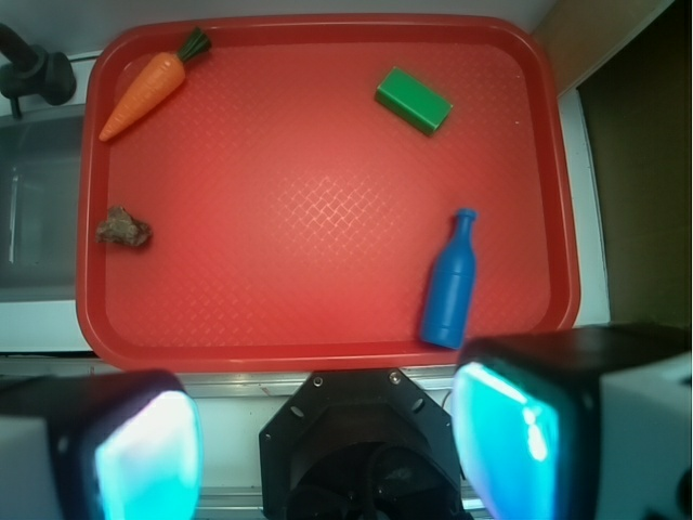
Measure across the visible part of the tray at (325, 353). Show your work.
Actual span ≈ 42.7 cm
Edges: (81, 197), (568, 189)
Span in the image = √((568 - 81)² + (197 - 189)²) = 487 px
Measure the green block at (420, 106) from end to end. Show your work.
Actual span ≈ 6.5 cm
Edges: (383, 80), (443, 122)
Span in the image = √((443 - 383)² + (122 - 80)²) = 73 px
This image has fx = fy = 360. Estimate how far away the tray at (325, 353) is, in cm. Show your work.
Depth = focal length × actual span / span in the image = 360 × 42.7 / 487 = 31.6 cm
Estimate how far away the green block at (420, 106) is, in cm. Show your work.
Depth = focal length × actual span / span in the image = 360 × 6.5 / 73 = 32.1 cm
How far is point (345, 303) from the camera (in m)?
0.307
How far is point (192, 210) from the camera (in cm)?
31.4
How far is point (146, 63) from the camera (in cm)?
32.2
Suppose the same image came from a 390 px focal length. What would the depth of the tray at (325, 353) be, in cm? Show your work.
Depth = focal length × actual span / span in the image = 390 × 42.7 / 487 = 34.2 cm
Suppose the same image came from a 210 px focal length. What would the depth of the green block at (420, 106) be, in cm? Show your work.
Depth = focal length × actual span / span in the image = 210 × 6.5 / 73 = 18.7 cm
